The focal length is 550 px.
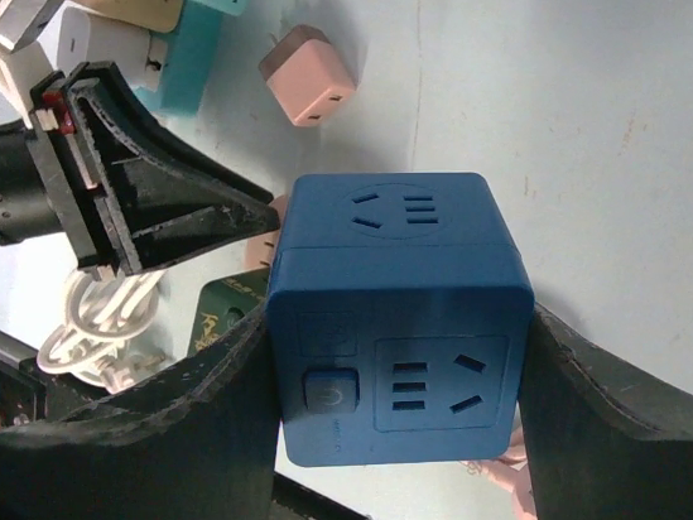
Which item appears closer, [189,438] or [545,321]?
[189,438]

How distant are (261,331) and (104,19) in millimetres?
291

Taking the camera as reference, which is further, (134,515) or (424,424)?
(424,424)

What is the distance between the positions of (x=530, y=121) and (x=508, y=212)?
4.9 cm

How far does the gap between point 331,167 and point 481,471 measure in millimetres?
203

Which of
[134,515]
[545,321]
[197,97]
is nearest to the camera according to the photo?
[134,515]

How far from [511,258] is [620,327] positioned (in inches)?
6.97

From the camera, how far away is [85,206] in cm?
27.7

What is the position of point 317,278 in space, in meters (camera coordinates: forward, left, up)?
(0.117, 0.006, -0.004)

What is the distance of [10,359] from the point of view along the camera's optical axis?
1.793 ft

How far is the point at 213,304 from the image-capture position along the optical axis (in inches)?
11.52

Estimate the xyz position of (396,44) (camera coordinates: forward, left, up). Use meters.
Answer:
(0.306, -0.029, 0.123)

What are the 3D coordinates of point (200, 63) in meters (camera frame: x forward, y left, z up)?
(0.373, 0.098, 0.132)

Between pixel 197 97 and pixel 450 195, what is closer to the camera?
pixel 450 195

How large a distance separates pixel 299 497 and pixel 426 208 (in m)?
0.32

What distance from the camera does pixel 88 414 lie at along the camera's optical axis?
80mm

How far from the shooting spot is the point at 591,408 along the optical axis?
0.08 meters

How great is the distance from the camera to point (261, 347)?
11.8 centimetres

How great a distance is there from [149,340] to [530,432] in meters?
0.39

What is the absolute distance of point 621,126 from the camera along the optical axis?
250 millimetres

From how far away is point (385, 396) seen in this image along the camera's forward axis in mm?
129

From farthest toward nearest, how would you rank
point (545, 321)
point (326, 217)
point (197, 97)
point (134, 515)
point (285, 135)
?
point (197, 97) > point (285, 135) > point (326, 217) > point (545, 321) > point (134, 515)

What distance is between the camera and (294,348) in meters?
0.12
